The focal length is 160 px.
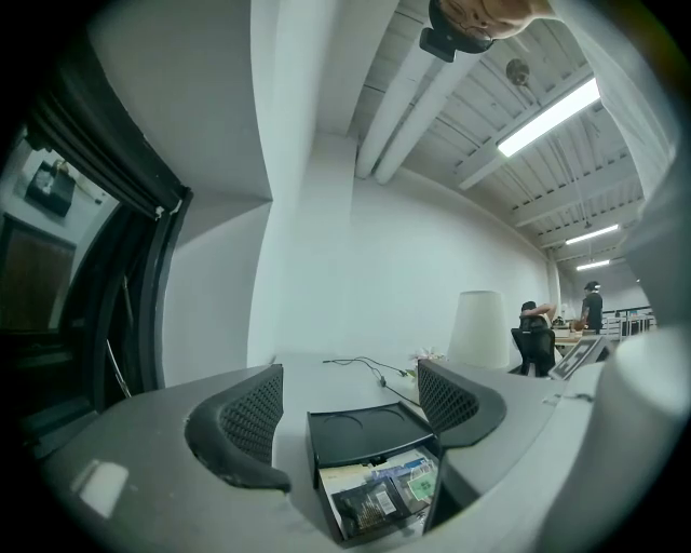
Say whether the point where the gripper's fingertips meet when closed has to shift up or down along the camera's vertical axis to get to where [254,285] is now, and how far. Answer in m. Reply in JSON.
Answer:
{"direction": "up", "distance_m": 0.034}

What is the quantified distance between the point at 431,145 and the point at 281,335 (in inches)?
93.37

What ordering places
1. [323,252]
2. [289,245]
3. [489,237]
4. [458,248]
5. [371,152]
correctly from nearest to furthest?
[289,245] → [323,252] → [371,152] → [458,248] → [489,237]

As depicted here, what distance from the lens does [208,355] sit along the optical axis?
0.322 metres

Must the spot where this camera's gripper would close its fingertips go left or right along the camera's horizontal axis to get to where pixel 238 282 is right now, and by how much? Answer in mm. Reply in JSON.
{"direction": "left", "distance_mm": 290}

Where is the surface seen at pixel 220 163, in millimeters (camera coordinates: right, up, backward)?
(-294, 267, -274)

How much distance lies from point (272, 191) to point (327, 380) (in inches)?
27.38

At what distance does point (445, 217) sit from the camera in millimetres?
1627

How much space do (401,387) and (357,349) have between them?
65.9cm

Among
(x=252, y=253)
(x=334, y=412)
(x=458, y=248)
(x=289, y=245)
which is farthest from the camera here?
(x=458, y=248)

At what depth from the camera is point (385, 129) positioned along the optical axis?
3.048 ft

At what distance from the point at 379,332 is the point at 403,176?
5.345 feet

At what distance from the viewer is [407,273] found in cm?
140.3

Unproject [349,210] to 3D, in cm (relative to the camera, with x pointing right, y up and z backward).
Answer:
(1.3, 49.9, -113.6)

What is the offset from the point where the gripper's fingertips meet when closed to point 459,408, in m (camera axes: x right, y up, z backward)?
(0.034, 0.004, 0.066)

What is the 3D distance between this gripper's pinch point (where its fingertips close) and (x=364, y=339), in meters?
1.206

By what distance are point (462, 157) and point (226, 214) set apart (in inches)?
96.07

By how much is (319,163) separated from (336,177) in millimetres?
190

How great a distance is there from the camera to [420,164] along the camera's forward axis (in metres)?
1.583

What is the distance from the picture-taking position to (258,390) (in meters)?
0.062

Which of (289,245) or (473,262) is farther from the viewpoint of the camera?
(473,262)

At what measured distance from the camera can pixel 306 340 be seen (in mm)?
929

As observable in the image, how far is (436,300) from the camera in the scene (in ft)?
4.735

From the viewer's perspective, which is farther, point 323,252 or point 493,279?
point 493,279

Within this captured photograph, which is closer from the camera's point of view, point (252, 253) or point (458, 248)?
point (252, 253)

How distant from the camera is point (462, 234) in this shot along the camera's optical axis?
166.2 centimetres

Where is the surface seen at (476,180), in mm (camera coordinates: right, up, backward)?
(1532, 1157, -1459)
